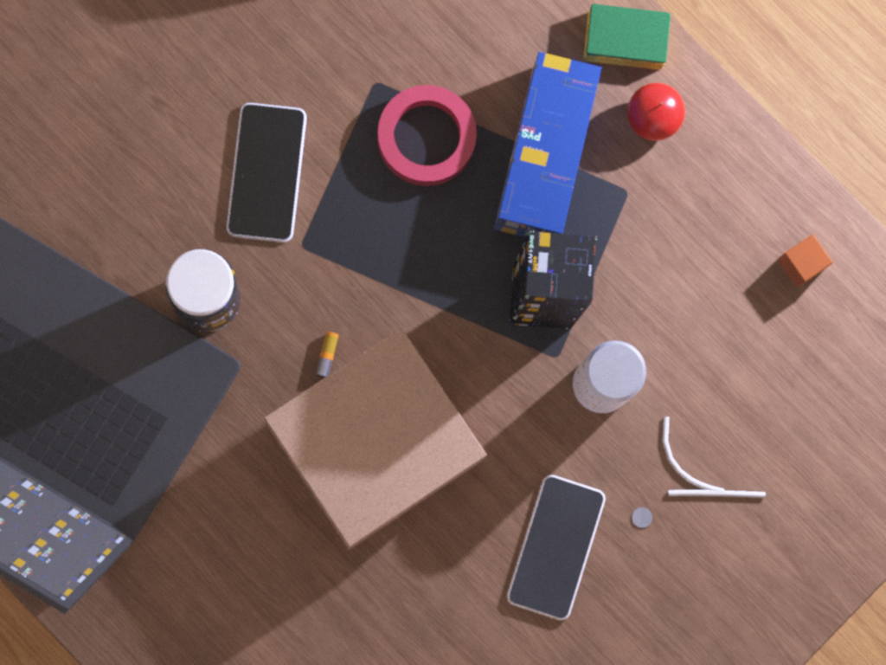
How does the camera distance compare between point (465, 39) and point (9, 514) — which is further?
point (465, 39)

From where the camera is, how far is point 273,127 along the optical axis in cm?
234.2

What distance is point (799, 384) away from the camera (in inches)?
92.09

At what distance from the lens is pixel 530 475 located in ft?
7.58

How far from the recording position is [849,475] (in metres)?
2.33

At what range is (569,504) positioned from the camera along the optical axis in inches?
90.48

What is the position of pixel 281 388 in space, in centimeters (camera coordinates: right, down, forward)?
(-18.0, 6.2, 230.9)

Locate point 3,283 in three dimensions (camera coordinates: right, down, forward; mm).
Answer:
(-488, -54, 2298)

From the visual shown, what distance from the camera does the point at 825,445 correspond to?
233.1 cm

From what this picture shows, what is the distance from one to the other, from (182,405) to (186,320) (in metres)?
0.10

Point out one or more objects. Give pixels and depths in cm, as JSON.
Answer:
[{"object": "phone", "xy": [555, 547], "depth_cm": 229.1}, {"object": "cube", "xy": [805, 261], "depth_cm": 231.9}]

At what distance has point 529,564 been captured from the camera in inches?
90.03

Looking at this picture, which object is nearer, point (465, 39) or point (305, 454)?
point (305, 454)

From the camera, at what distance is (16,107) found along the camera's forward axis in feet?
7.67

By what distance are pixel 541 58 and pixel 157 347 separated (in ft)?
1.76

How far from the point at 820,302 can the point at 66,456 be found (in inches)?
34.05

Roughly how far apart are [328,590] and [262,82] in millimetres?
579

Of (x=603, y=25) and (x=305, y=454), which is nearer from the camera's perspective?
(x=305, y=454)
